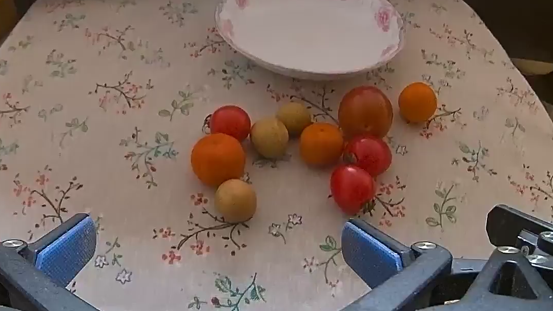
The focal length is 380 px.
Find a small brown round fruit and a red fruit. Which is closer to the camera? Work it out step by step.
Small brown round fruit: pixel (235, 199), depth: about 22.8 cm
Red fruit: pixel (232, 121), depth: about 26.7 cm
Depths: 22.8 < 26.7
Closer: small brown round fruit
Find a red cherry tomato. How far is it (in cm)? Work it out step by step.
Position in the image: (351, 183)
Edges: (335, 202), (365, 170)
Size in the image = sqrt((365 - 335)^2 + (202 - 170)^2) = 44 px
True size: about 2.7 cm
Depth = focal length * true size / size in the image = 380 * 2.7 / 44 = 23.3 cm
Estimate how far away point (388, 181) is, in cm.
25.2
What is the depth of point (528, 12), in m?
0.436
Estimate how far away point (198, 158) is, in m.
0.246
